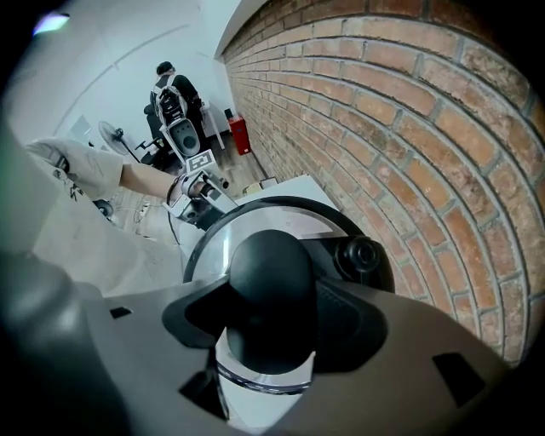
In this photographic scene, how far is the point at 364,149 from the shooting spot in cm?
26.2

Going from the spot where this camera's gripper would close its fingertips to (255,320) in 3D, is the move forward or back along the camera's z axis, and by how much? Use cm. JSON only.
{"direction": "back", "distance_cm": 2.9}

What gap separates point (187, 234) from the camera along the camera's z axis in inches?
17.75

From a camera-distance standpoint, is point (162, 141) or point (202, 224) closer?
point (202, 224)

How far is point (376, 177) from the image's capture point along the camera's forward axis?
0.858 ft

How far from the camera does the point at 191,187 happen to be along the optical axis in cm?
22.6

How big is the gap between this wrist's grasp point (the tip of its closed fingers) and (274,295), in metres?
0.028

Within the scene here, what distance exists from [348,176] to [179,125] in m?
2.114

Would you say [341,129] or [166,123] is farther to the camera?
[166,123]

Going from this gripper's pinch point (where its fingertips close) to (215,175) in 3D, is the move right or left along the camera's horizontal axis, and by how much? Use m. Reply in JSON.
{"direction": "left", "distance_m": 0.117}

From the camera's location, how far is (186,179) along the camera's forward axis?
0.230 meters

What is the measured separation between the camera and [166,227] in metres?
1.340

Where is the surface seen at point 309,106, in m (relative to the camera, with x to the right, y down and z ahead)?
(0.131, -0.381, 0.371)

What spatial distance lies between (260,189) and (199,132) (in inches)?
62.07

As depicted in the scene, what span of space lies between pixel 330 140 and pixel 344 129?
0.231 ft

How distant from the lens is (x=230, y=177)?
1.642 meters

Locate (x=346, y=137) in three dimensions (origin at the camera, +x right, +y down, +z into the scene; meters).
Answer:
(0.204, -0.213, 0.299)

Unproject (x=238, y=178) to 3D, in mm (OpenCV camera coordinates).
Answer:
(-451, -466, 1618)

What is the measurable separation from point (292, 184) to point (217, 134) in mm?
2030

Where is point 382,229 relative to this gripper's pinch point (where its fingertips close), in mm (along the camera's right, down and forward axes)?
(309, -11, 184)

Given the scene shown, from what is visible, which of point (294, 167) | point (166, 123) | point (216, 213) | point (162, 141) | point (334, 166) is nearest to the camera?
point (216, 213)

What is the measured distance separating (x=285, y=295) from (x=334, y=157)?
43.2cm

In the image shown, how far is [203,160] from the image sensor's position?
25.6 cm

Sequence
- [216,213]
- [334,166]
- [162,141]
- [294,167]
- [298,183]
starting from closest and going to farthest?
[216,213]
[334,166]
[298,183]
[294,167]
[162,141]

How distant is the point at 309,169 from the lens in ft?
1.843

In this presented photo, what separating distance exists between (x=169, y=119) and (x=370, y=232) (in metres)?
2.425

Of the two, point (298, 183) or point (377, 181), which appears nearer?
point (377, 181)
